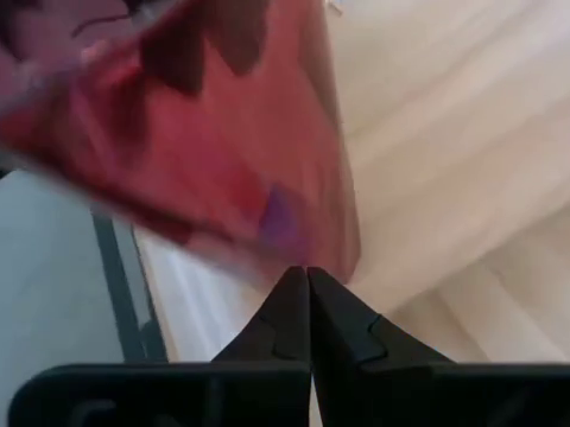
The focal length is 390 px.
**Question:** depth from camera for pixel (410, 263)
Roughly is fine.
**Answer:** around 18 cm

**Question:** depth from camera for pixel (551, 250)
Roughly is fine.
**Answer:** around 29 cm

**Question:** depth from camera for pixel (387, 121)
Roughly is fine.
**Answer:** around 22 cm

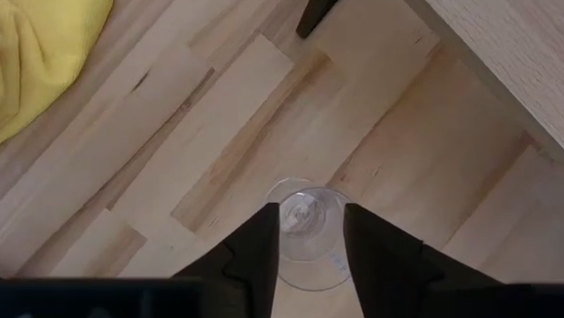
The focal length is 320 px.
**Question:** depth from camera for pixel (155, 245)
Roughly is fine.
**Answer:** around 28 cm

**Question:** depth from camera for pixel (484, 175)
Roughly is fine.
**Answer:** around 32 cm

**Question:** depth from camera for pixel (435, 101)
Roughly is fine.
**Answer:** around 30 cm

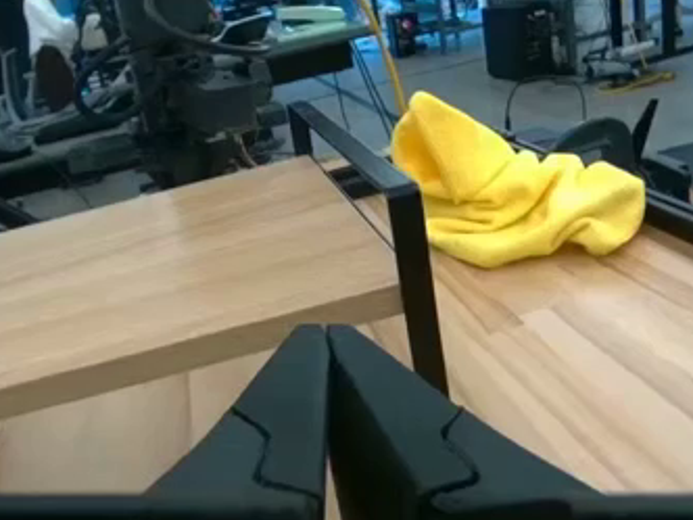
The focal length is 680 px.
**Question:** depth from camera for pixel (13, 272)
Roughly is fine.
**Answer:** around 30 cm

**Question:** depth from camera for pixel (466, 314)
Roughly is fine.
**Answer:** around 50 cm

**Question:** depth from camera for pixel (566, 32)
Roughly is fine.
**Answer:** around 424 cm

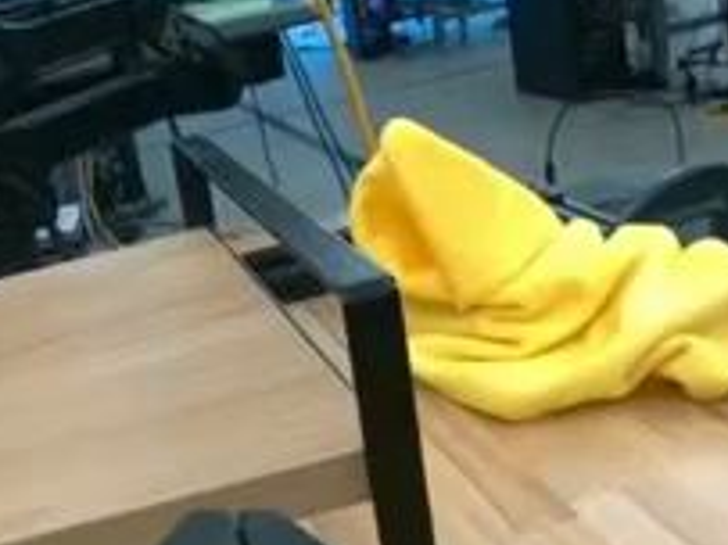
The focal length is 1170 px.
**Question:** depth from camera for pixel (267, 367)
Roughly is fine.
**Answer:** around 27 cm

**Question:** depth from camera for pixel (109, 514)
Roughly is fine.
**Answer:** around 21 cm

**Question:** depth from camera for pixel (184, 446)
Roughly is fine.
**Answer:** around 23 cm

